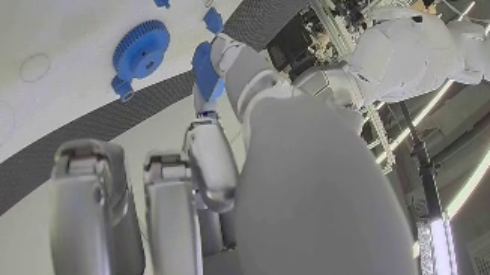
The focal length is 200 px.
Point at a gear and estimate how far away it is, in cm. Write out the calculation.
Position in the image: (140, 47)
Endpoints: (117, 75), (165, 27)
Size in pixels = √((165 - 117)² + (75 - 27)²) = 68 px
Physical size ≈ 6.2 cm
Distance from the camera = focal length × physical size / size in pixels = 200 × 6.2 / 68 = 18.2 cm
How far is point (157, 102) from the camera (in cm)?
39.1
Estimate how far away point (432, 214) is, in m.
0.489
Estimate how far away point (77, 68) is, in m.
0.134
